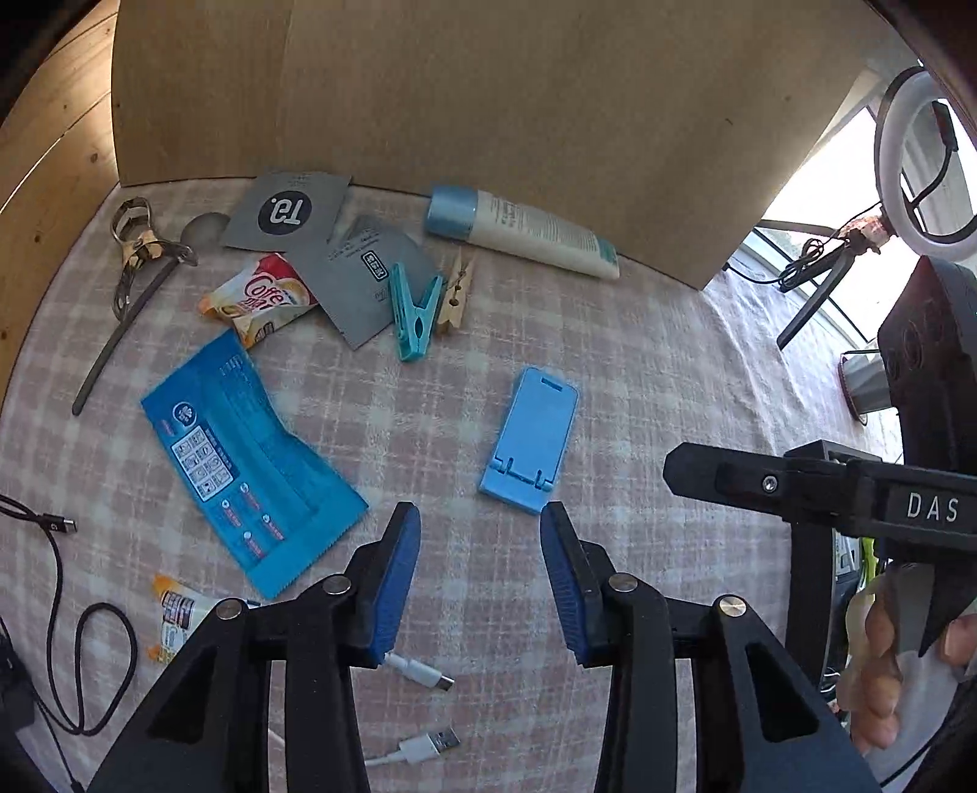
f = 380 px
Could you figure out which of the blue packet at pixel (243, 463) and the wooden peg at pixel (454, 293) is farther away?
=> It's the wooden peg.
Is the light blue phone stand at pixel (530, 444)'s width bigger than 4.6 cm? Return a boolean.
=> False
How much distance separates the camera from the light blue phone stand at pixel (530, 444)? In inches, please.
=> Its depth is about 7.2 in.
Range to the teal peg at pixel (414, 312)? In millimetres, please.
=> The depth is 176 mm.
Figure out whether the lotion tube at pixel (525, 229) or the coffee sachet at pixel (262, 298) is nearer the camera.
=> The closer one is the coffee sachet.
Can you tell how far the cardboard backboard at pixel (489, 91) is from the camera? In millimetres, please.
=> 156 mm, roughly.
